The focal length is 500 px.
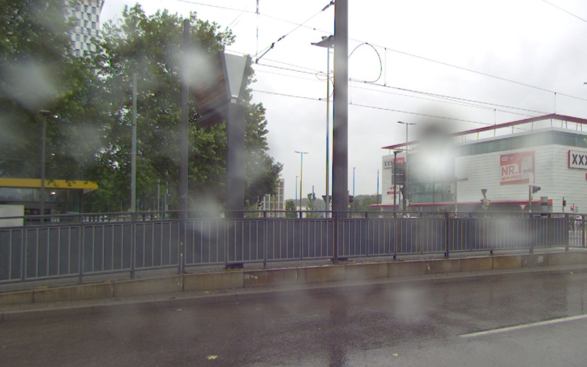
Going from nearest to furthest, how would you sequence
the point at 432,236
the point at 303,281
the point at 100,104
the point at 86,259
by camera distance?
the point at 86,259
the point at 303,281
the point at 432,236
the point at 100,104

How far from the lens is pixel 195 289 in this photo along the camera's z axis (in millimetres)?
7796

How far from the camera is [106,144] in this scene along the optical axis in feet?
119

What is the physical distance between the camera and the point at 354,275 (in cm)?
913

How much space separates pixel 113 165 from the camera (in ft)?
125

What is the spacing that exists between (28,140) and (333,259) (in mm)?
34634

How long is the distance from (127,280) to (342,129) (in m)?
4.81

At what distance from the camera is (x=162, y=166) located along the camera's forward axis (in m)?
38.0

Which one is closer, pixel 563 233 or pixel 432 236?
pixel 432 236

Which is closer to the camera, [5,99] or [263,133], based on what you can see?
[5,99]

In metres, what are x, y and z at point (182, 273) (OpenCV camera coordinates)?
(-1.71, 1.34, 7.77)

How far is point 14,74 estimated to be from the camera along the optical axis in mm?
30457

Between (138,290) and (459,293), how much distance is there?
6.52 meters

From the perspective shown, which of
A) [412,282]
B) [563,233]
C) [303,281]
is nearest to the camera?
[303,281]

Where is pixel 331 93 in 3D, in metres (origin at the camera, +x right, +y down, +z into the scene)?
(0.75, -1.68, 9.77)

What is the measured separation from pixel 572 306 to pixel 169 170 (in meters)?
33.8

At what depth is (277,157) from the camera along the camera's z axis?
61.3m

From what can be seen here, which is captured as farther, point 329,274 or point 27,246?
point 329,274

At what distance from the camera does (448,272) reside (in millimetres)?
9812

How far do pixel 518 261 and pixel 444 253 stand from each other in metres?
2.37

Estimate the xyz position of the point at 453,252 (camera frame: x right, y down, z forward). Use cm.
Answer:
(351, 146, 1057)

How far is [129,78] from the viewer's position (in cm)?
772

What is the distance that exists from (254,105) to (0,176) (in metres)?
26.3
